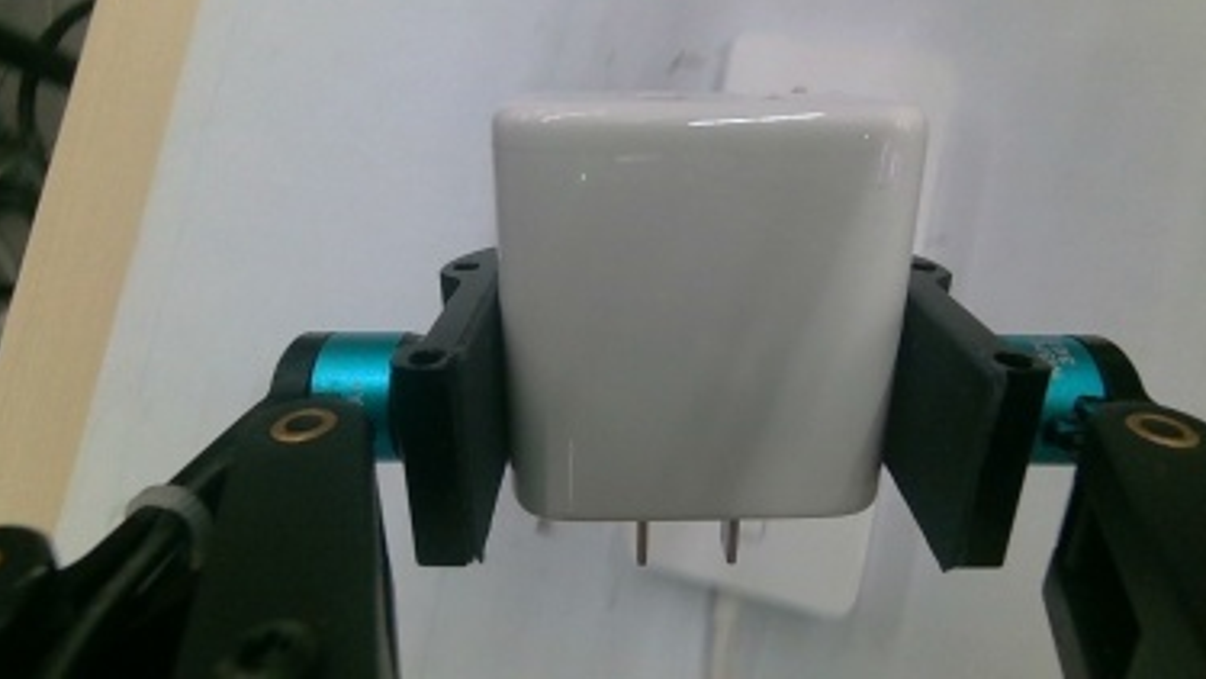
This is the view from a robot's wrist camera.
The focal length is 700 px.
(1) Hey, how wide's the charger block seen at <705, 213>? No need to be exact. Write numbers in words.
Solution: Two inches.
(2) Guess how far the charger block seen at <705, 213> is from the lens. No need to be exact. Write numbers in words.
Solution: Three inches.
